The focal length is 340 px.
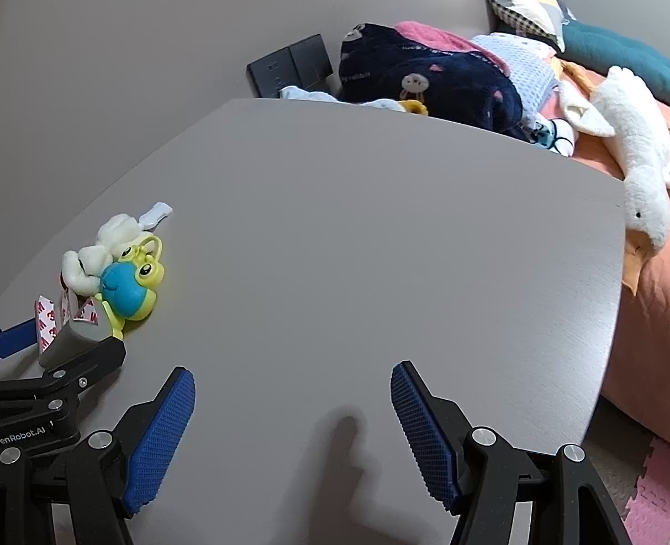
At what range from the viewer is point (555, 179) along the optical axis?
0.678 feet

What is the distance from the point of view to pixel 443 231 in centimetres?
19.5

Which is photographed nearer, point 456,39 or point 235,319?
point 235,319

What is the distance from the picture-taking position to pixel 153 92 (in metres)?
0.346

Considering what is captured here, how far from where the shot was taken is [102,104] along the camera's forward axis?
29.9 cm

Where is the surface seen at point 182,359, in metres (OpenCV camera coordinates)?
(-0.084, 0.048, 0.170)

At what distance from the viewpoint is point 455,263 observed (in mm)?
179

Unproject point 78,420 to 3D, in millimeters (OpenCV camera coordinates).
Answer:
(-156, 92, 150)

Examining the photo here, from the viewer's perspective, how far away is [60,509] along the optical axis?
0.110 m

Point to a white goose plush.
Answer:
[636, 161]

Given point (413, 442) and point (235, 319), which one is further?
point (235, 319)

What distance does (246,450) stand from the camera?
0.133 metres

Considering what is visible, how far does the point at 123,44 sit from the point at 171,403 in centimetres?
42.2

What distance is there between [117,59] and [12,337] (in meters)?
0.335

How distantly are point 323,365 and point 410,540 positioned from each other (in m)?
0.090

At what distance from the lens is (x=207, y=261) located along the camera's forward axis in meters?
0.217

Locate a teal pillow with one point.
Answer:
(641, 62)

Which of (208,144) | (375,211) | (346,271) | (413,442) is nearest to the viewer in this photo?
(413,442)
